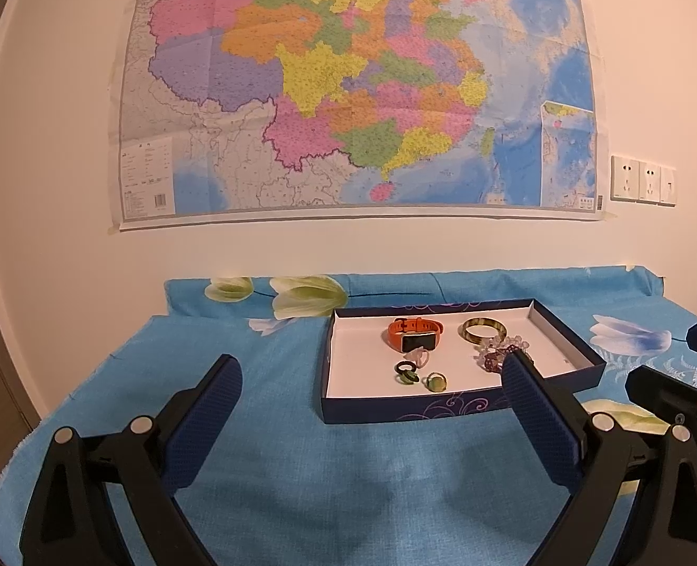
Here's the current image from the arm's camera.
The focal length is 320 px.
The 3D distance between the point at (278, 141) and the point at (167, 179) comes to 21.5 cm.
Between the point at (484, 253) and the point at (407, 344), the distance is 24.0 cm.
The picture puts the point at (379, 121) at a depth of 44.3 cm.
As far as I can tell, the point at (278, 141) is 46.1 cm from the camera.
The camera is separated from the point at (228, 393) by 10.1 cm.
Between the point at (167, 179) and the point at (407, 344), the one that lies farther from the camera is the point at (167, 179).
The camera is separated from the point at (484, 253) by 50.7 cm.
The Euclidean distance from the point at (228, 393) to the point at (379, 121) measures 45.0 cm.
